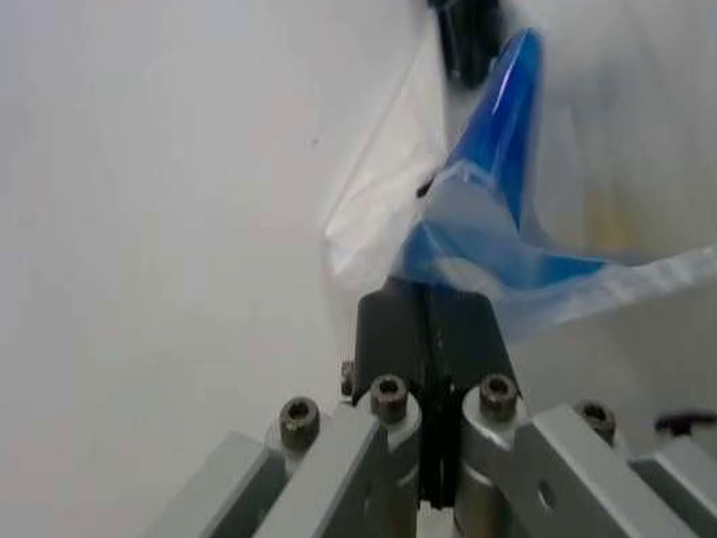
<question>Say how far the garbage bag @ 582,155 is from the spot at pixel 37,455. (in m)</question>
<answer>Roughly 0.399 m</answer>
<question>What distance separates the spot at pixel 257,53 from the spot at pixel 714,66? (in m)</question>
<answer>Roughly 0.355 m</answer>
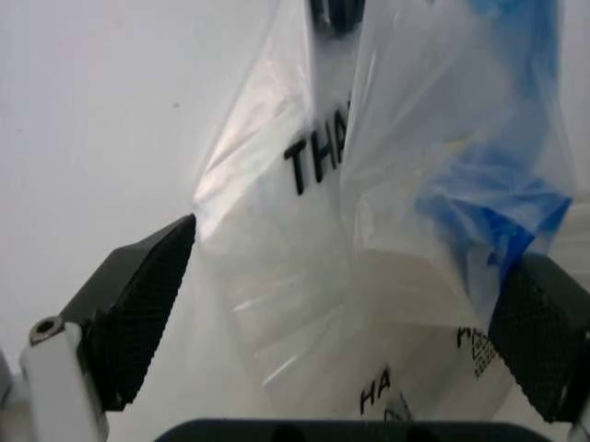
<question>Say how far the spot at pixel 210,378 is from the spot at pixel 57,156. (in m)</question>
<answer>Roughly 0.151 m</answer>
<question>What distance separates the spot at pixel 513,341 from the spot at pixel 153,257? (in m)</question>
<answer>Roughly 0.110 m</answer>
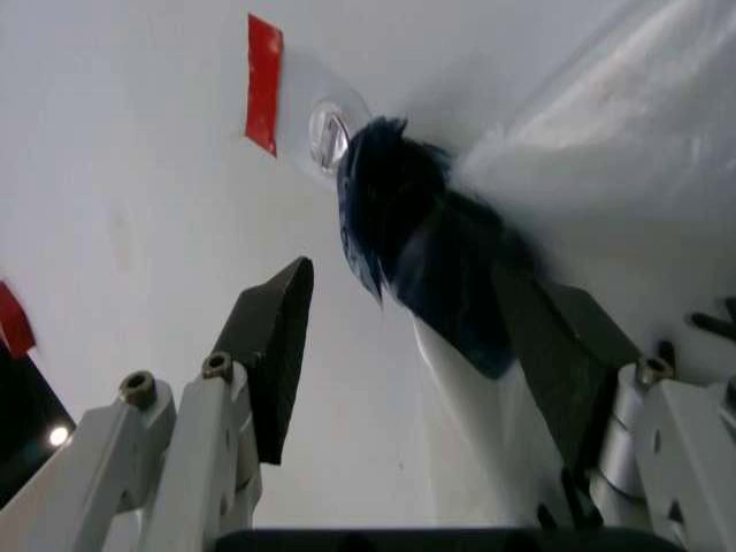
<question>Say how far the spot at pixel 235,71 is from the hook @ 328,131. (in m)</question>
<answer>Roughly 0.070 m</answer>
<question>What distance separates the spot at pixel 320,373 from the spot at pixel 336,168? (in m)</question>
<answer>Roughly 0.111 m</answer>
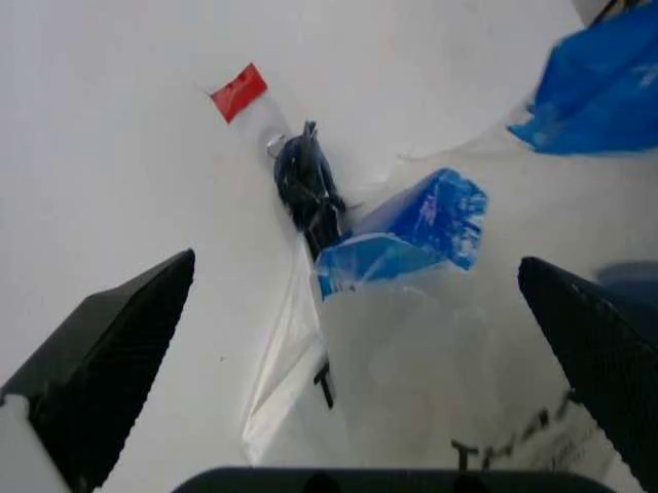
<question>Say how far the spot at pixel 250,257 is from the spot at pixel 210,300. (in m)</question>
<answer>Roughly 0.043 m</answer>
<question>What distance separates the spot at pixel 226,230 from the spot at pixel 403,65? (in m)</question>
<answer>Roughly 0.245 m</answer>
